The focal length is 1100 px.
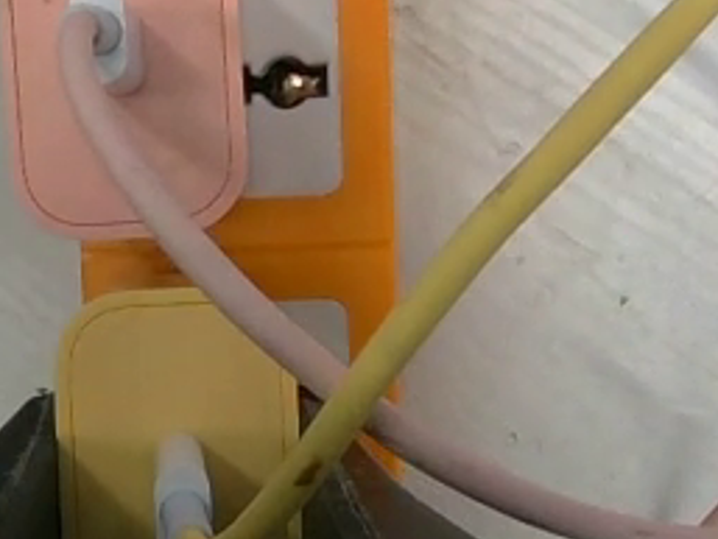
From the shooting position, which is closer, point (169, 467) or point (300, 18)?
point (169, 467)

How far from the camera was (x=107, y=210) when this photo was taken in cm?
12.3

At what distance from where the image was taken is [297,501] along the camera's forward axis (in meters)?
0.109

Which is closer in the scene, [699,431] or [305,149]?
[305,149]

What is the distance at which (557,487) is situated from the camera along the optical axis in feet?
0.654

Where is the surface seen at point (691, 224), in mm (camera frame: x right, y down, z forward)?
(55, -7, 195)

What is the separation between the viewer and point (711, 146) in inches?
7.61

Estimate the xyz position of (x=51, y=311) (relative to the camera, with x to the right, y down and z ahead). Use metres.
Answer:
(-0.057, 0.008, 0.200)

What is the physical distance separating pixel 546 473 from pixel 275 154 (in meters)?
0.080

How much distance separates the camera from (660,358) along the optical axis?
0.197 metres

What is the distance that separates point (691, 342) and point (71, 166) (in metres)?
0.118

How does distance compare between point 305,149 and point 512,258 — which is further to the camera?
point 512,258

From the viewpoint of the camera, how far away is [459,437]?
0.654ft

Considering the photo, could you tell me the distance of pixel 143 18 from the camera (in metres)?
0.123

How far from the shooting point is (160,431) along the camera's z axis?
0.401 feet

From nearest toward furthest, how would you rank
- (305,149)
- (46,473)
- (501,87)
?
(46,473) < (305,149) < (501,87)

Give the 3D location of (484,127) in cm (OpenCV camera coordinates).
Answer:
(2.1, -2.4, 19.4)

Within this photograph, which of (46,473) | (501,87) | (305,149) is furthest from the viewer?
(501,87)

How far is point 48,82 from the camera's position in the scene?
12.2cm

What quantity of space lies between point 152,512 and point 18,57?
0.178ft
